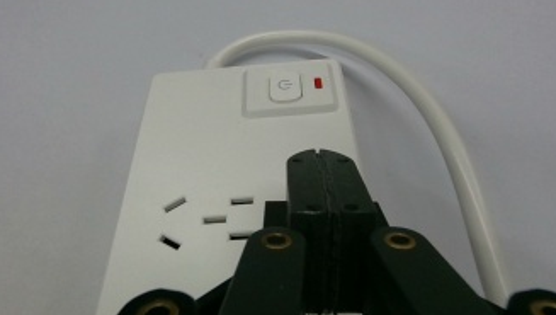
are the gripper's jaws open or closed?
they're closed, with the two fingers pressed together.
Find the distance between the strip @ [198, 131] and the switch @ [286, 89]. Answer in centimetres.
4.0 centimeters
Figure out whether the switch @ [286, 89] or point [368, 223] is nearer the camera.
Point [368, 223]
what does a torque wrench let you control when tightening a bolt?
it lets you control how much turning force you put on the bolt.
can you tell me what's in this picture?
a black robot gripper is in front of a white power strip with a button and a cable, lying on a plain pale grey surface.
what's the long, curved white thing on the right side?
it's a power cable.
